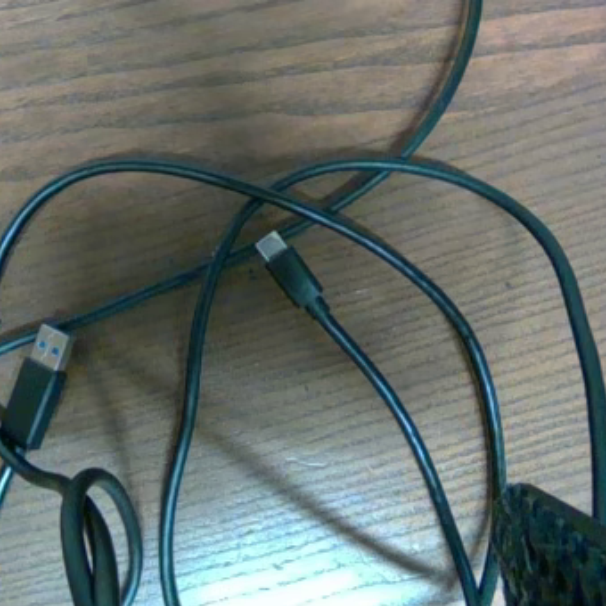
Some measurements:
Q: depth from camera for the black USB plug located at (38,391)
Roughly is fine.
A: It's 18 centimetres away.
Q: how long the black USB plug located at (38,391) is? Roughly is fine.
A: I'd guess 4 centimetres.
